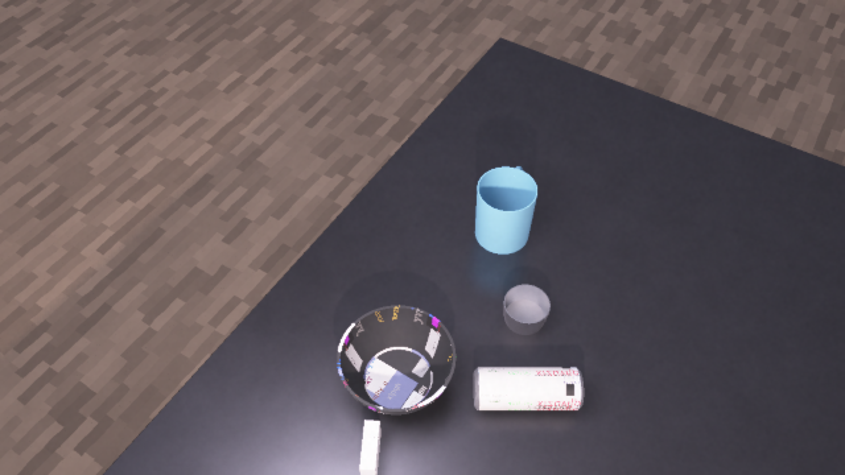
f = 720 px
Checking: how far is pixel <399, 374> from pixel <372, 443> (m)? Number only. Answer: 0.115
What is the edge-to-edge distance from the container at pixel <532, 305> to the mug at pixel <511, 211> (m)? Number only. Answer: 0.080
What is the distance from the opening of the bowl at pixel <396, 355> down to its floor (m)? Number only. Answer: 0.062
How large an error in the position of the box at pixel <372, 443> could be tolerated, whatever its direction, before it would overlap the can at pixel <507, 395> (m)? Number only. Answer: 0.121
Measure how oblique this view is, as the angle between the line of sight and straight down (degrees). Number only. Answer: 38
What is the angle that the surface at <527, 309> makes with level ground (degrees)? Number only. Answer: 0
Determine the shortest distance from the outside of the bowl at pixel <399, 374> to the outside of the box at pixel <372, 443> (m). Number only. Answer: 0.010
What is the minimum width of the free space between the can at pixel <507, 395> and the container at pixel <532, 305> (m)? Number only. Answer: 0.063
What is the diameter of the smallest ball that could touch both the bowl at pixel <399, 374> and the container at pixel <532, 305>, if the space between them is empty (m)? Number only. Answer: 0.097
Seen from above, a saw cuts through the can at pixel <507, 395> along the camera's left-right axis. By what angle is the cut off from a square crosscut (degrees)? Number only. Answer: 90
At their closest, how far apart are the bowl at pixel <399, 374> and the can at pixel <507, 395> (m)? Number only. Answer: 0.029
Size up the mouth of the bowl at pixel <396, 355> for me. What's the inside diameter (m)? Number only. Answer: 0.141
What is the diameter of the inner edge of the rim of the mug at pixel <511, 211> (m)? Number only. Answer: 0.082
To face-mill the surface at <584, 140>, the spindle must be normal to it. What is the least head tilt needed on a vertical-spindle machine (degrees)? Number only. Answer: 0
